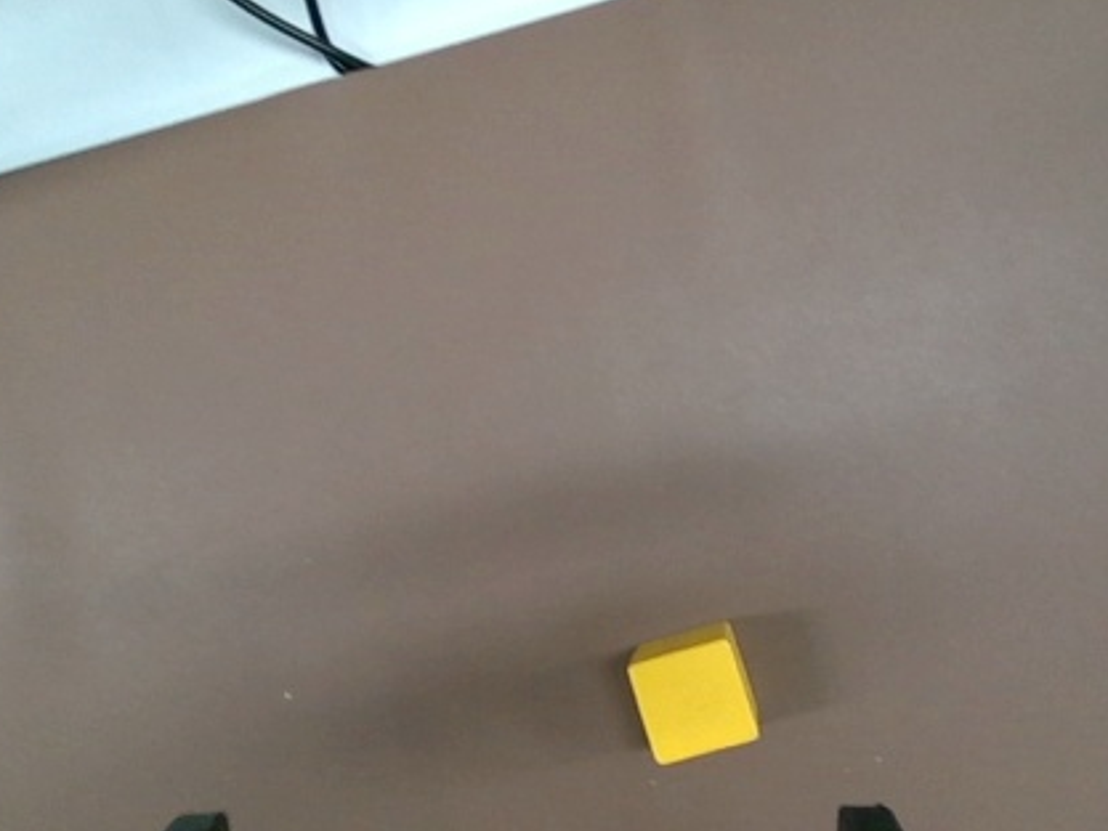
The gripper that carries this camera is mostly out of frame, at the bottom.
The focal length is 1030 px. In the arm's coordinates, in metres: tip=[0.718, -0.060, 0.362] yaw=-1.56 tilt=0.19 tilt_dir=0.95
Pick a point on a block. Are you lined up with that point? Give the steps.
Block: at (694, 694)
Where the gripper would land: (684, 564)
Gap right in the image ≈ 0.007 m
Gap up in the image ≈ -0.056 m
Image right, in the arm's axes = (cos(yaw), sin(yaw)) = (cos(-1.56), sin(-1.56)) = (0.011, -1.000)
Image up, in the arm's axes = (-sin(yaw), cos(yaw)) = (1.000, 0.011)
Move = gap right × image right + gap up × image up = 0.007 × (0.011, -1.000) + (-0.056) × (1.000, 0.011) = (-0.056, -0.008) m
Goal = tip + move = (0.718, -0.060) + (-0.056, -0.008) = (0.662, -0.068) m
Length of the move = √((-0.056)² + (-0.008)²) = 0.057 m
Lined up (within 0.02 m)? 0.057 ≥ 0.02, so no
